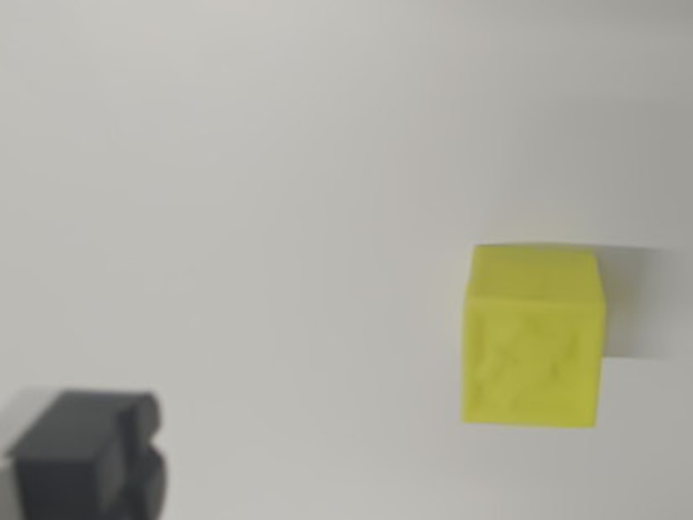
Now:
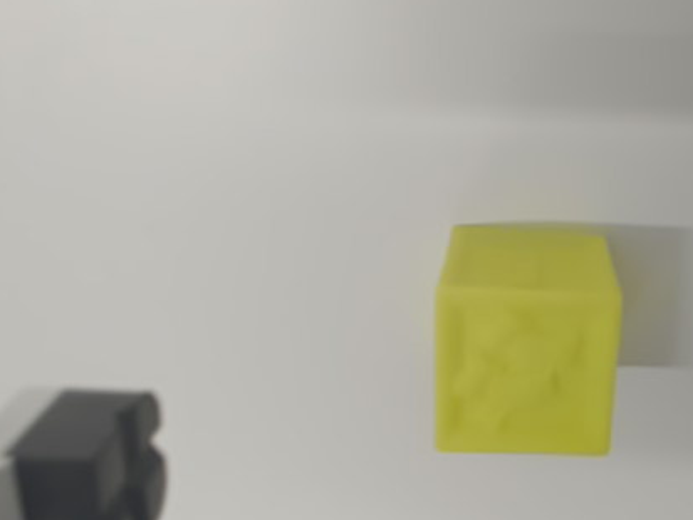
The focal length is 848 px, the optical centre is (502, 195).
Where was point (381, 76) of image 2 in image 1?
[419, 128]
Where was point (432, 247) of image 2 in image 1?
[457, 261]
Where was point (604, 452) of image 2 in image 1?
[592, 424]
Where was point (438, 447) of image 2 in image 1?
[464, 419]
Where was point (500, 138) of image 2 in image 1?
[513, 177]
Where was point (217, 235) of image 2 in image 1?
[287, 251]
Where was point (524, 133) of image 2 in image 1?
[532, 173]
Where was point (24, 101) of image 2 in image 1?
[137, 145]
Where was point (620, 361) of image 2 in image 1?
[605, 354]
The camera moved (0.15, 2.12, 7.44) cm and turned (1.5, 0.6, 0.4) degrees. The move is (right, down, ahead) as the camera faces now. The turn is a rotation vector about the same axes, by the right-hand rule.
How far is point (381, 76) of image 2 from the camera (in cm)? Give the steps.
In image 1: (419, 128)
Lens distortion: small
Corrected for the turn = (419, 128) rotated by (-1.5, -0.6, -0.4) degrees = (410, 151)
Disparity in y = 151 - 76 = 75 px
Pixels from centre = 151 - 195 = -44 px
Depth = (focal length * move down - pixels from centre * move ahead) / disparity = (848 * 2.12 - (-44) * 7.44) / 75 = (1797.76 - (-327.36)) / 75 = 2125.12 / 75 = 28.3 cm
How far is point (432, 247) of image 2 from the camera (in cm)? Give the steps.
In image 1: (457, 261)
Lens distortion: small
Corrected for the turn = (457, 261) rotated by (-1.5, -0.6, -0.4) degrees = (449, 284)
Disparity in y = 284 - 247 = 37 px
Pixels from centre = 284 - 195 = 89 px
Depth = (focal length * move down - pixels from centre * move ahead) / disparity = (848 * 2.12 - 89 * 7.44) / 37 = (1797.76 - 662.16) / 37 = 1135.6 / 37 = 30.7 cm
